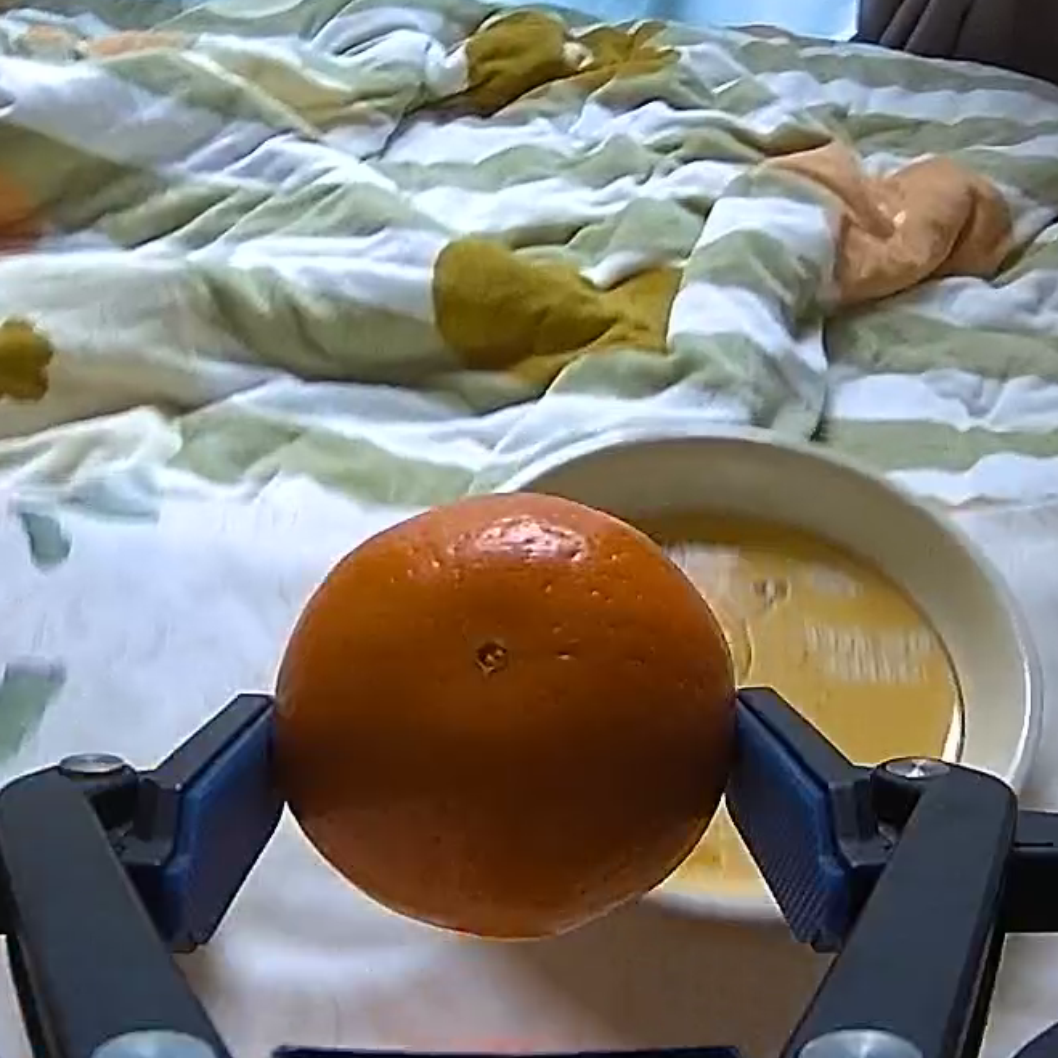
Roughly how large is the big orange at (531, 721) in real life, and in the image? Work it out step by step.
Physical size: about 5.2 cm
Edge pixels: (289, 641), (723, 786)
Apparent size = sqrt((723 - 289)^2 + (786 - 641)^2) = 458 px
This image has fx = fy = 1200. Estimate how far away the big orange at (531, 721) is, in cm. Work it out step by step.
Depth = focal length * physical size / apparent size = 1200 * 5.2 / 458 = 13.6 cm
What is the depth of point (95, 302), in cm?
79.1
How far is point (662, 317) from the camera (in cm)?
83.6
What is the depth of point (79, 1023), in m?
0.07
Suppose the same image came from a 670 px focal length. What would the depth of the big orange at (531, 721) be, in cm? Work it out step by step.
Depth = focal length * physical size / apparent size = 670 * 5.2 / 458 = 7.6 cm
